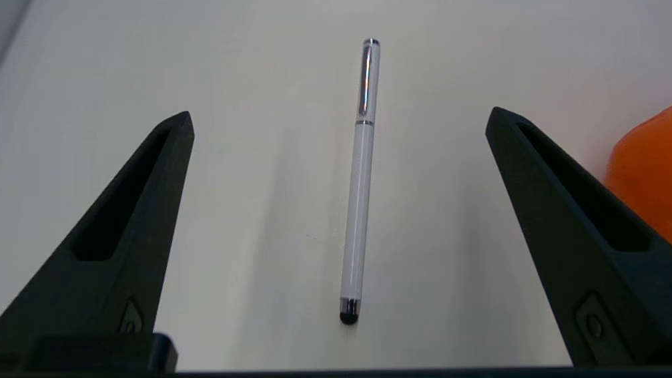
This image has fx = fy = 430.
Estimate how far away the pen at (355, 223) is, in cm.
22.2
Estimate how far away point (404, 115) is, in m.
0.22
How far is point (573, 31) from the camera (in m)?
0.23
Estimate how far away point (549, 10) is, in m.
0.23
